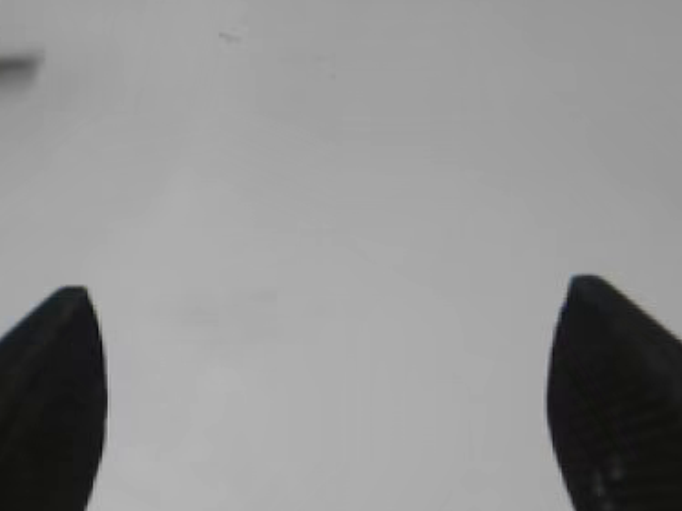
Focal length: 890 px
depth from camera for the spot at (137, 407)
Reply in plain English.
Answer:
Looks like 34.3cm.
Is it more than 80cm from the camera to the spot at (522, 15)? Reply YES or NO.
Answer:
NO
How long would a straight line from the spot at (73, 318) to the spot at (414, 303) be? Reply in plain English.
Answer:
26.2cm or so.
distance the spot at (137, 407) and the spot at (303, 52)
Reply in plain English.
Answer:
Straight line: 19.4cm.
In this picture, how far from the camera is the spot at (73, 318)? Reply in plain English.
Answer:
Close to 10.7cm.
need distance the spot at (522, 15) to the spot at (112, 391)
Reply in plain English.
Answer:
Around 26.9cm.
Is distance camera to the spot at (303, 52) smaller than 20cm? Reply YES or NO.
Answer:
NO
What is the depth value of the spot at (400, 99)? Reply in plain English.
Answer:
42.0cm, roughly.
